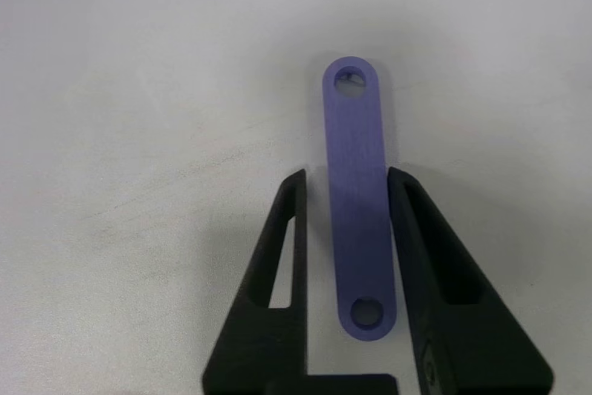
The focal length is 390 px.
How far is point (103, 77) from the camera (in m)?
0.14
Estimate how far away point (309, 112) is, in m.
0.13
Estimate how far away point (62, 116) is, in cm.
13.4
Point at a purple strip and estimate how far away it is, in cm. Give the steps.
Location: (356, 196)
Edges: (350, 56), (369, 341)
Size in pixels = sqrt((369 - 350)**2 + (341 - 56)**2) = 286 px
Physical size ~ 8.8 cm
Depth = focal length * physical size / size in pixels = 390 * 8.8 / 286 = 12.0 cm
